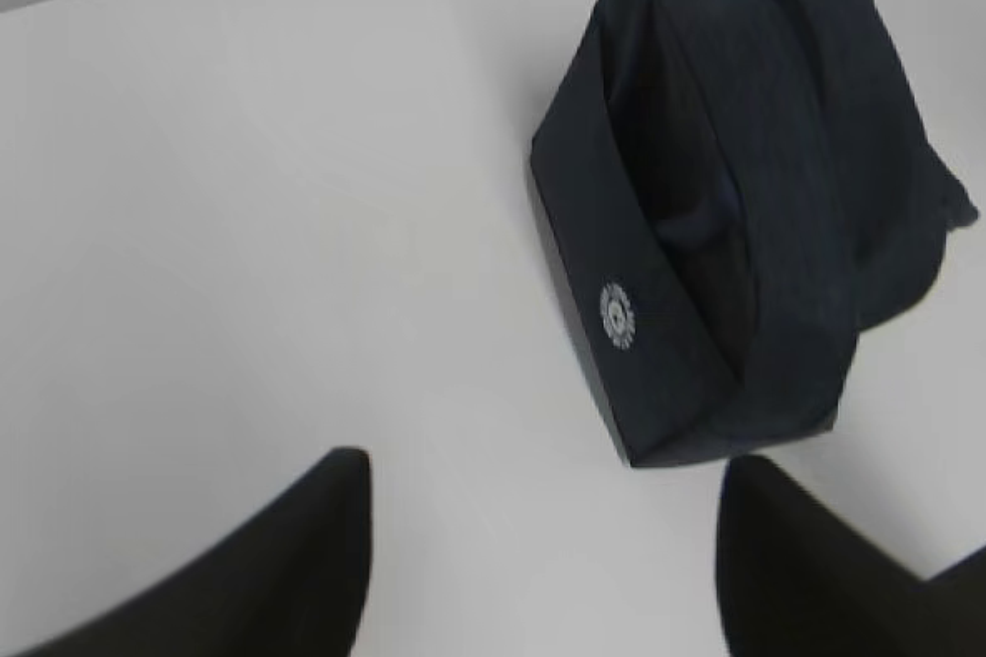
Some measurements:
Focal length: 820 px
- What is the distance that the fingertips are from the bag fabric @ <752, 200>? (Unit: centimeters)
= 21.6
